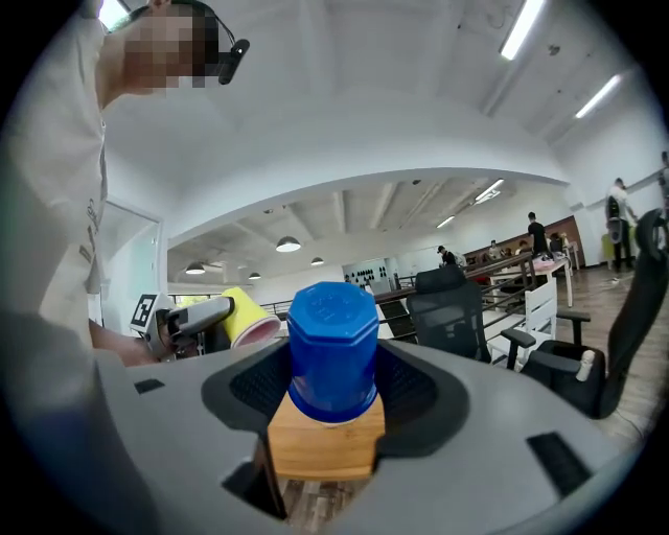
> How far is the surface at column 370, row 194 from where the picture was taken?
around 4.485 m
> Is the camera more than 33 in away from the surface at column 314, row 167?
yes
